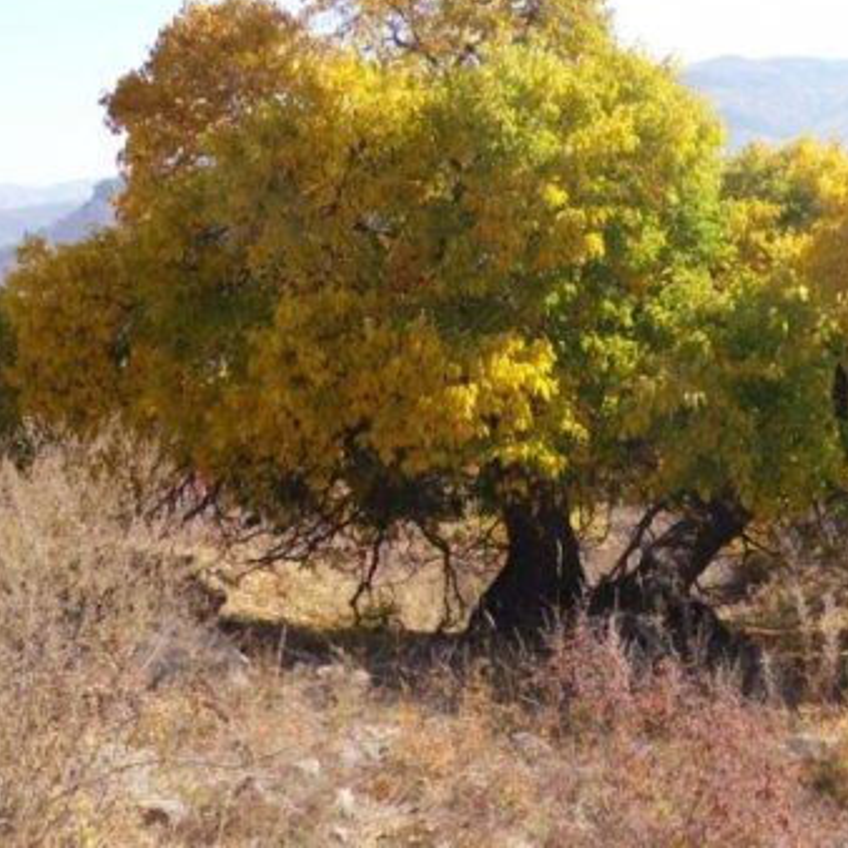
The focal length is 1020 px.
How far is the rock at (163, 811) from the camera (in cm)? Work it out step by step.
Opposite edges: (137, 808), (189, 814)
Actual size ≈ 33.3 cm
Apparent size = √((189 - 137)² + (814 - 808)²) = 52 px
Distance = focal length × actual size / apparent size = 1020 × 33.3 / 52 = 653.2 cm
